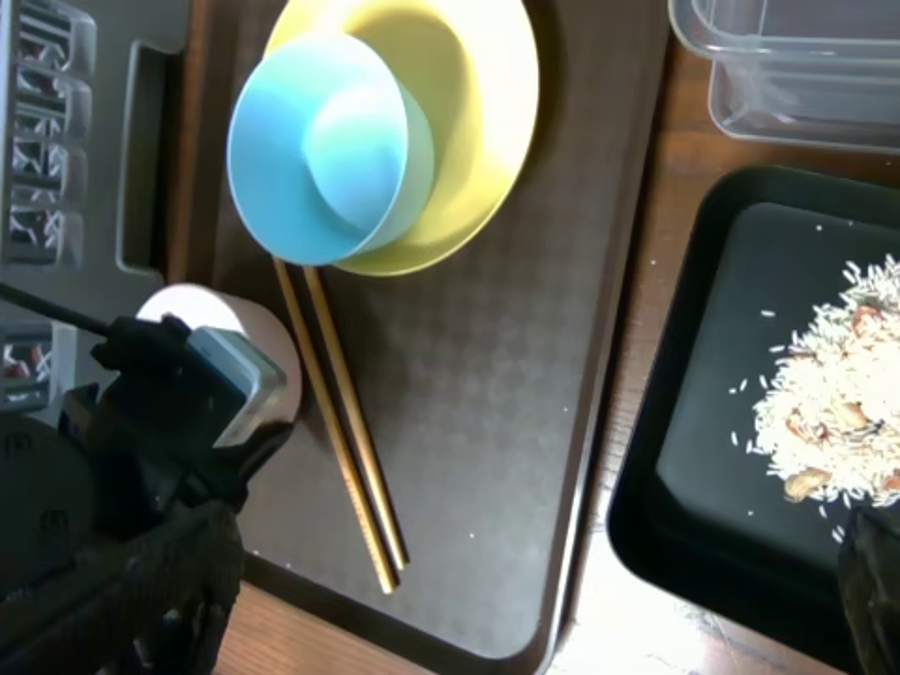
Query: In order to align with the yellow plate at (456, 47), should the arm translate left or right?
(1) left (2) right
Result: (1) left
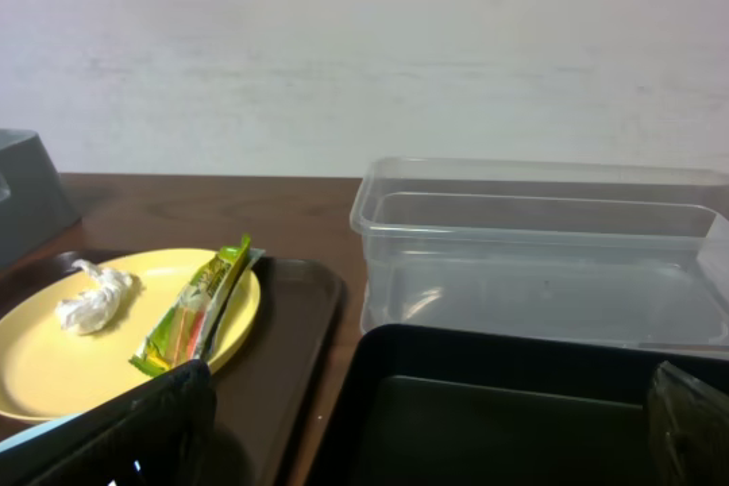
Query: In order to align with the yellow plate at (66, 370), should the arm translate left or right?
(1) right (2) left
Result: (2) left
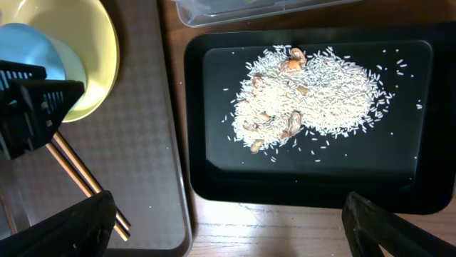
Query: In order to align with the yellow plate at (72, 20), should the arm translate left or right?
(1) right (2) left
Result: (2) left
